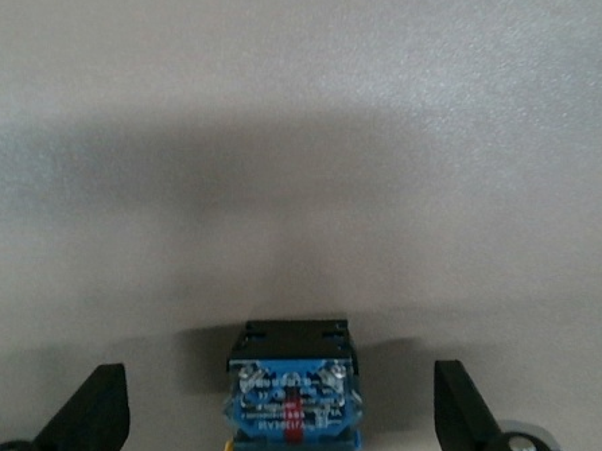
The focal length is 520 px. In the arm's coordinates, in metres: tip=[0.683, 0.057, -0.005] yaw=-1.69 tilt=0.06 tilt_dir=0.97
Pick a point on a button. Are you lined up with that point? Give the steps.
Button: pixel (288, 412)
Going straight down, the gripper lands at: (281, 369)
Offset right in the picture: about 0.005 m
Offset up in the picture: about 0.002 m
Picture right, in the arm's axes = (cos(yaw), sin(yaw)) = (cos(-1.69), sin(-1.69)) = (-0.119, -0.993)
Picture up, in the arm's axes = (-sin(yaw), cos(yaw)) = (0.993, -0.119)
Move = offset right * picture right + offset up * picture up = 0.005 * (-0.119, -0.993) + 0.002 * (0.993, -0.119) = (0.001, -0.005) m
New position = tip + move = (0.683, 0.057) + (0.001, -0.005) = (0.684, 0.052) m
Length of the move = sqrt(0.001^2 + (-0.005)^2) = 0.005 m
Lined up (within 0.02 m)? 0.005 < 0.02, so yes
